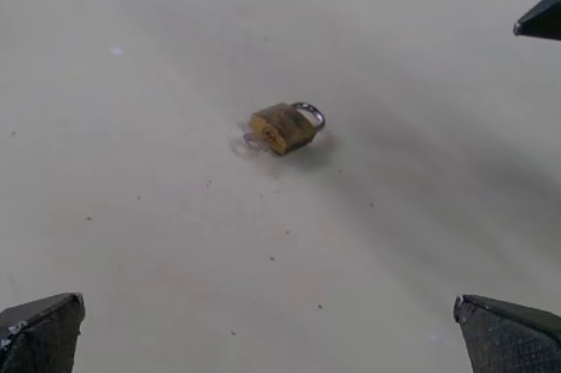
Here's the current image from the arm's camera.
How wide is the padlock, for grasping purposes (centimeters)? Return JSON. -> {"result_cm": 2.3}
